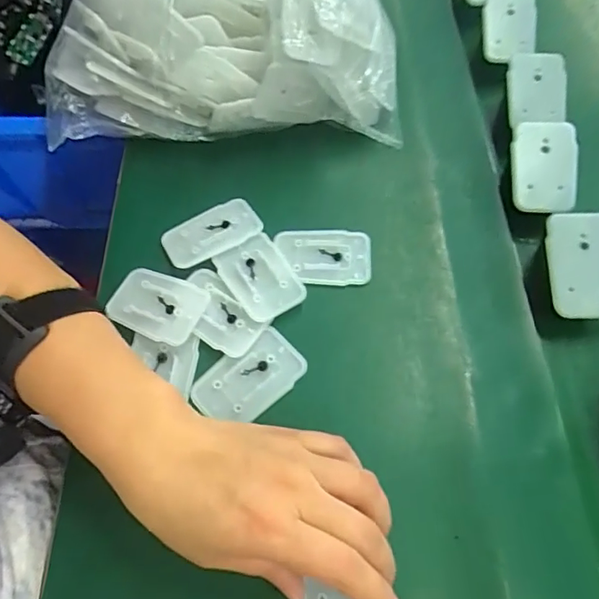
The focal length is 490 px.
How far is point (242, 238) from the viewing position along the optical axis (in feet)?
1.140

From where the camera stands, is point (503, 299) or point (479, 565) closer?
point (479, 565)

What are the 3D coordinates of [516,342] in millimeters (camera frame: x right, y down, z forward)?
(137, 27, 308)

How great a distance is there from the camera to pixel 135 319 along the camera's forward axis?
0.325 m

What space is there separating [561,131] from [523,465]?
0.225 metres

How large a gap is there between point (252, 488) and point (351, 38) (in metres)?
0.296

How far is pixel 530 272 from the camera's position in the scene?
0.354 meters

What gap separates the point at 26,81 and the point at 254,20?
29.3cm

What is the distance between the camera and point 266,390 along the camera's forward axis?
0.305m

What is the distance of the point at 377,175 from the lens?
0.397m

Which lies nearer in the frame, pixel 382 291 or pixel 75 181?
pixel 382 291

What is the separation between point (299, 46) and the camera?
328 millimetres

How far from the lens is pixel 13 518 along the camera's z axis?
0.886ft

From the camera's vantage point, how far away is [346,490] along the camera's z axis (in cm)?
23.5

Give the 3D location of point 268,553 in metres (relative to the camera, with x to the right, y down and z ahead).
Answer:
(-0.014, 0.110, 0.211)

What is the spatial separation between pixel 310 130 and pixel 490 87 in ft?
0.542

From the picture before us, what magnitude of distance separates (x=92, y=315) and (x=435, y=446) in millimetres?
214

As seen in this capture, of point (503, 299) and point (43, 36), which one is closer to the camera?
point (503, 299)

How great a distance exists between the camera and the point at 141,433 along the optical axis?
9.27 inches

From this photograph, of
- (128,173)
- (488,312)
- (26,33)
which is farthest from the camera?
(26,33)

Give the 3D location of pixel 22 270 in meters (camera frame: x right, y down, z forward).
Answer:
(-0.164, -0.017, 0.288)

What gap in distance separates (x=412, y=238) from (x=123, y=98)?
0.239 metres

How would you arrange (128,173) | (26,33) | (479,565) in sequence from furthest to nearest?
(26,33) > (128,173) > (479,565)
